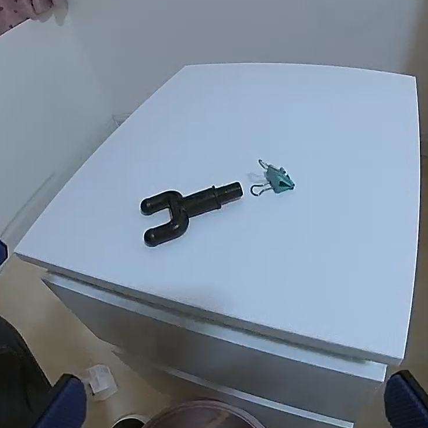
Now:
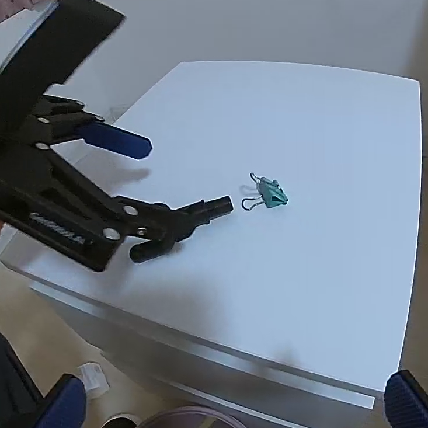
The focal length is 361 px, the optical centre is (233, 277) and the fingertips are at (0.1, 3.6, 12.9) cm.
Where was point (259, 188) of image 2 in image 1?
[267, 174]
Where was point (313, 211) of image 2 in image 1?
[317, 196]
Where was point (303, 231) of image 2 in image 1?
[307, 215]
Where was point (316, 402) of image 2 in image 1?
[326, 379]
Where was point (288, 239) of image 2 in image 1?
[293, 223]
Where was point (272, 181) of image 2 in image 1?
[279, 169]
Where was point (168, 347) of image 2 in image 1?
[177, 329]
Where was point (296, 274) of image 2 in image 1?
[303, 252]
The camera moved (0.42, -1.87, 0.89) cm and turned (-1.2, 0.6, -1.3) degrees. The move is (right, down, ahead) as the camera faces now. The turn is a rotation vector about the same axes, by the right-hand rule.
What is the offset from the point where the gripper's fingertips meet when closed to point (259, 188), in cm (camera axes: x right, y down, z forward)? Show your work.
Match in image 1: (267, 174)
Lens distortion: small
Without the rotation = (267, 174) rotated by (1.2, -0.6, 1.3) degrees = (266, 167)
Shift in y = 167 - 188 = -21 px
Pixels from centre = 167 - 277 = -110 px
Depth = (focal length * move down - pixels from centre * move ahead) / shift = (361 * (-1.87) - (-110) * 0.89) / (-21) = (-675.07 - (-97.9)) / (-21) = -577.17 / (-21) = 27.5 cm
Right of the camera: about 2.1 cm
Down from the camera: about -6.9 cm
Offset = (right, down, depth) - fingertips = (2.1, -6.9, 27.5) - (0.1, 3.6, 12.9) = (2.0, -10.5, 14.6) cm
If I closed now, would that point be between the fingertips? no
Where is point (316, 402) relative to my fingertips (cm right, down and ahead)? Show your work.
Match in image 1: (326, 379)
Lens distortion: too large to triangulate
Depth: about 25.8 cm
Right of the camera: about 6.3 cm
Down from the camera: about 9.6 cm
Offset = (right, down, depth) - fingertips = (6.3, 9.6, 25.8) - (0.1, 3.6, 12.9) = (6.2, 6.0, 12.9) cm
If I closed now, would that point be between the fingertips? no
